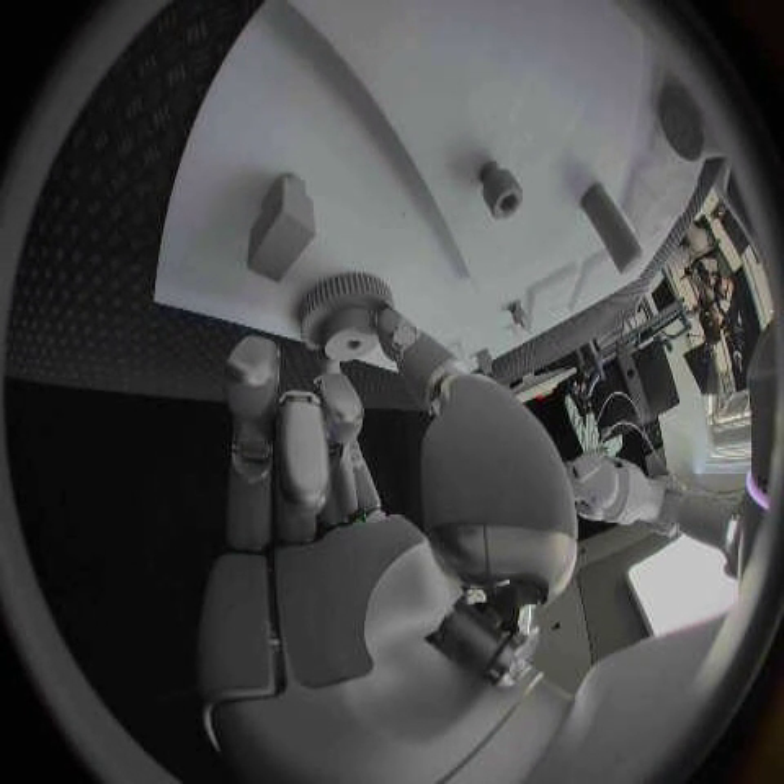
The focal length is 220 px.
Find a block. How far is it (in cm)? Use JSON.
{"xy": [280, 226], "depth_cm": 5.1}
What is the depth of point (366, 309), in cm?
12.1
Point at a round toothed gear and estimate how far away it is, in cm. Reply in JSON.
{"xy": [345, 316], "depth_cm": 11.7}
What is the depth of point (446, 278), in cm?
13.5
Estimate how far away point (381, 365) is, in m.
0.230
